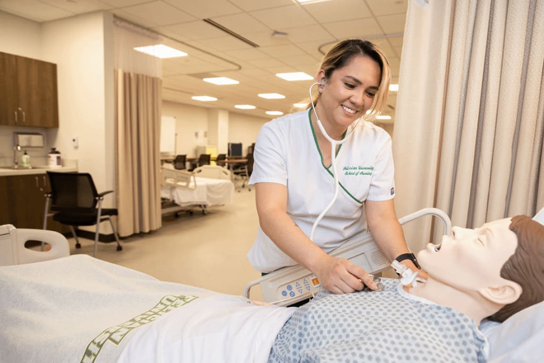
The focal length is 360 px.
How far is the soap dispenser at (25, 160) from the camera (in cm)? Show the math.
Edges: (25, 150), (26, 168)
Physical size ≈ 18.4 cm
Size in pixels = sqrt((26 - 25)^2 + (168 - 150)^2) = 18 px
Distance = focal length * physical size / size in pixels = 360 * 18.4 / 18 = 368.0 cm
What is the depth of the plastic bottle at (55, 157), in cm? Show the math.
Edges: (54, 147), (54, 167)
Physical size ≈ 22.2 cm
Size in pixels = 167 - 147 = 20 px
Distance = focal length * physical size / size in pixels = 360 * 22.2 / 20 = 399.6 cm
